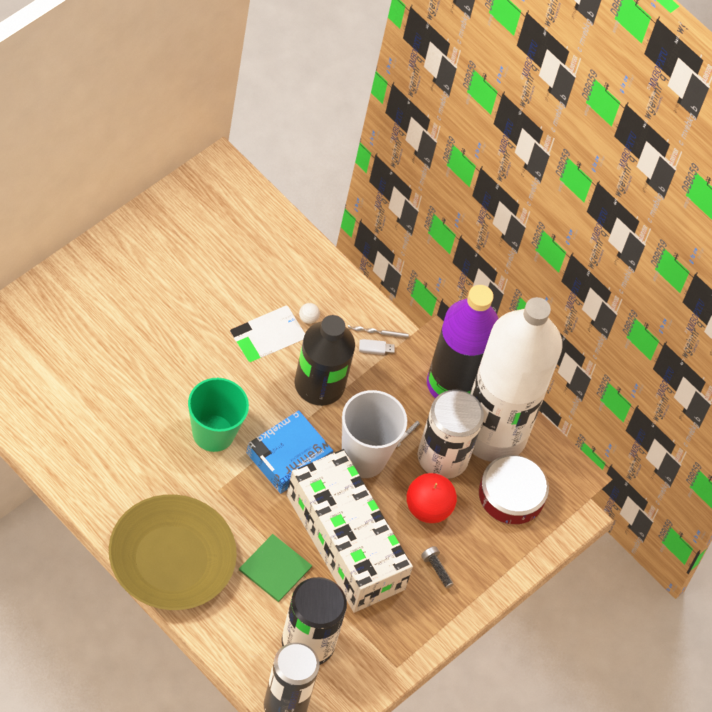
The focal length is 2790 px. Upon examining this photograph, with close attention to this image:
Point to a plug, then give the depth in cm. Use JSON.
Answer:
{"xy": [375, 347], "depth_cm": 359.7}

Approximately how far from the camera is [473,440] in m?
3.451

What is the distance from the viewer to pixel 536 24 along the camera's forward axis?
11.921 feet

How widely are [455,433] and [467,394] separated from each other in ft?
0.186

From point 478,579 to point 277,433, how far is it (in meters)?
0.309

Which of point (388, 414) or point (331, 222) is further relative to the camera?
point (331, 222)

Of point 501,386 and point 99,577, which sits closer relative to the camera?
point 501,386

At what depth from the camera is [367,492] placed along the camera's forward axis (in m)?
3.423

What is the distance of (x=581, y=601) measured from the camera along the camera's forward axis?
4225 mm

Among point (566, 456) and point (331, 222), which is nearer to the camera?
point (566, 456)

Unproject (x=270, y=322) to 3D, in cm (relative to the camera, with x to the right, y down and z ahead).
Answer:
(-11.1, -4.3, 360.5)

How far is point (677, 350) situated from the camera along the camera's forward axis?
12.568 ft

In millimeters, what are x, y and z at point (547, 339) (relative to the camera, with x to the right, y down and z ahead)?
(228, -19, 3329)

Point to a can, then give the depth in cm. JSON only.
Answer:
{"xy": [450, 433], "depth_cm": 342.0}

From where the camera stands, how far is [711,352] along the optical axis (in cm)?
376.7

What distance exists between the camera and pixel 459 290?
4.207m

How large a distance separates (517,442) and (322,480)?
263mm

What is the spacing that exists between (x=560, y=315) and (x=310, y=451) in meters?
0.663

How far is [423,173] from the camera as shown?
408.5 centimetres
